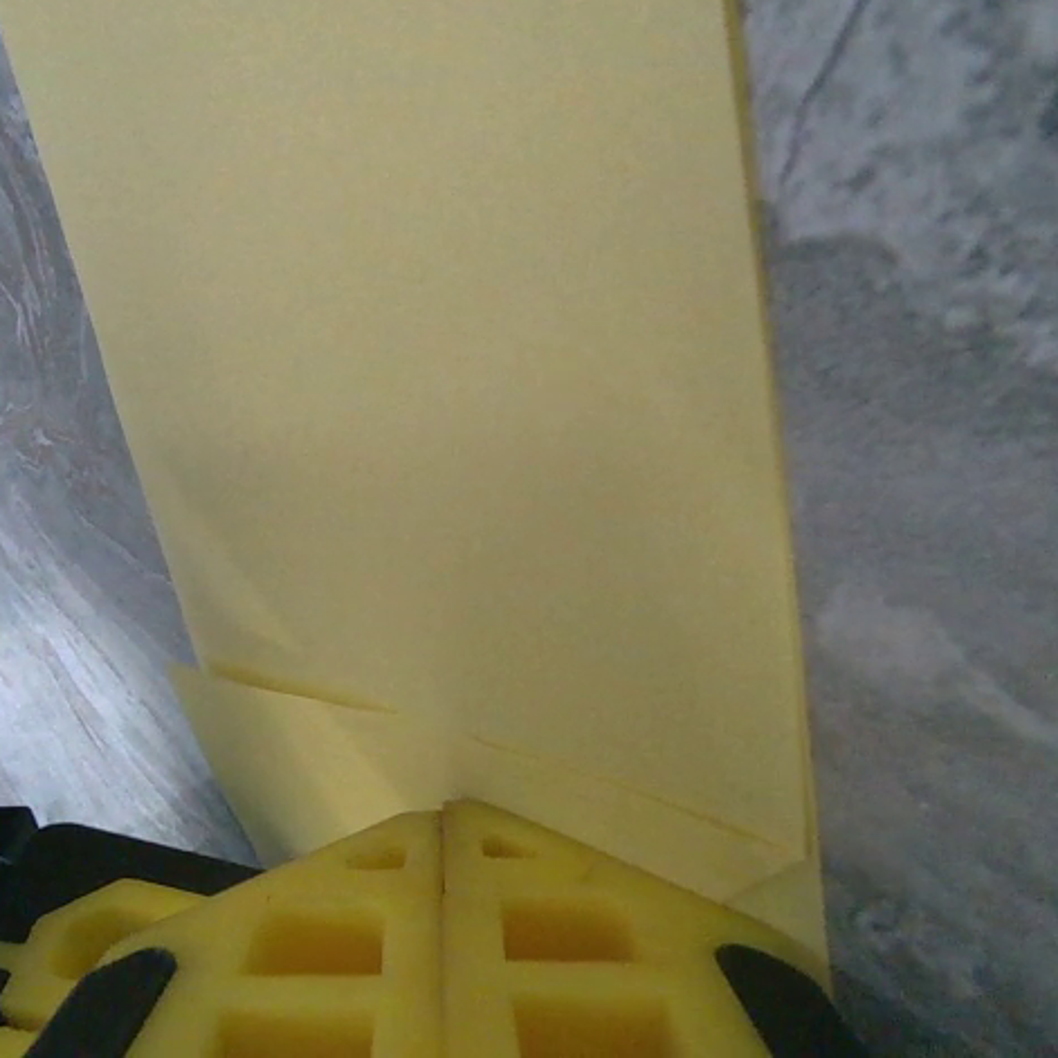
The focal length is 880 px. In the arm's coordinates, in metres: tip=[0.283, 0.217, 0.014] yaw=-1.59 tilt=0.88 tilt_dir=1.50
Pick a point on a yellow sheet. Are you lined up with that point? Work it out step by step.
Yellow sheet: pixel (412, 236)
Spot straight below the gripper: (465, 839)
Gap right in the image ≈ -0.003 m
Gap up in the image ≈ 0.063 m
Image right, in the arm's axes = (cos(yaw), sin(yaw)) = (cos(-1.59), sin(-1.59)) = (-0.019, -1.000)
Image up, in the arm's axes = (-sin(yaw), cos(yaw)) = (1.000, -0.019)
Move = gap right * image right + gap up * image up = -0.003 * (-0.019, -1.000) + 0.063 * (1.000, -0.019) = (0.063, 0.002) m
Target = tip + move = (0.283, 0.217) + (0.063, 0.002) = (0.346, 0.219) m
Distance to move = sqrt(0.063^2 + 0.002^2) = 0.063 m
Lined up (within 0.02 m)? 0.063 >= 0.02, so no
